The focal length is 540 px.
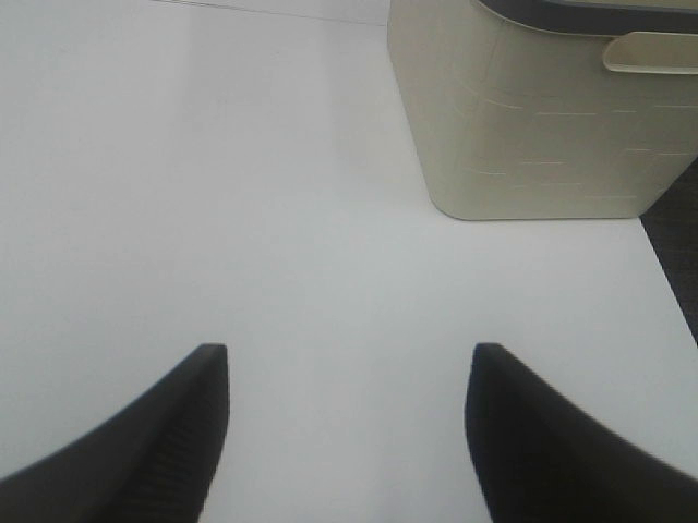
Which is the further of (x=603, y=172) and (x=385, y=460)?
(x=603, y=172)

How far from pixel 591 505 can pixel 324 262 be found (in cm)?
37.3

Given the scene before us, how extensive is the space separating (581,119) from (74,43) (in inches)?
20.31

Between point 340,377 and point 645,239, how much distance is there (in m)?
0.302

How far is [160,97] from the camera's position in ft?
1.792

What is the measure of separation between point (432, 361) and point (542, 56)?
0.707 ft

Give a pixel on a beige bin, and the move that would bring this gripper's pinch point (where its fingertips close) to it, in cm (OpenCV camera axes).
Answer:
(536, 109), offset (12.9, -12.4, 26.0)

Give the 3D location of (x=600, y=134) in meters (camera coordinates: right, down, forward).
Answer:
(0.184, -0.079, 0.403)

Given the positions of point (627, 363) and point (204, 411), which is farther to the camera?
point (627, 363)

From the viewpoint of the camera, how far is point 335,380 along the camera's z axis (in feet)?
1.222

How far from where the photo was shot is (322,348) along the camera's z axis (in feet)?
1.271

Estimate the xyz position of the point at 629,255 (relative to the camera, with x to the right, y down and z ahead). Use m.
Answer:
(0.239, 0.011, 0.470)

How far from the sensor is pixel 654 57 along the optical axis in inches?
13.65

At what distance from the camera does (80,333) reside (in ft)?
1.238

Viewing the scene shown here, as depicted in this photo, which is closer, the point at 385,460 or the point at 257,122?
the point at 385,460

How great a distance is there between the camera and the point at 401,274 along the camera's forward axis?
43.5 centimetres

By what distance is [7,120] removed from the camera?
50.5 centimetres

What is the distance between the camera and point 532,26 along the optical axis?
332mm
